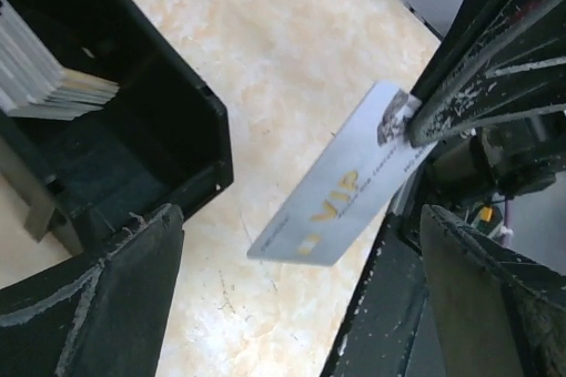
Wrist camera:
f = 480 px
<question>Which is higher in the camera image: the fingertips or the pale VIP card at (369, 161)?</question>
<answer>the pale VIP card at (369, 161)</answer>
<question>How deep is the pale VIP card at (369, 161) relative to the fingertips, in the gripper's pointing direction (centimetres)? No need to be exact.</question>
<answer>3</answer>
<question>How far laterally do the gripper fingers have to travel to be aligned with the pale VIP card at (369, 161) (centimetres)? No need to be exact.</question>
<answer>3 right</answer>
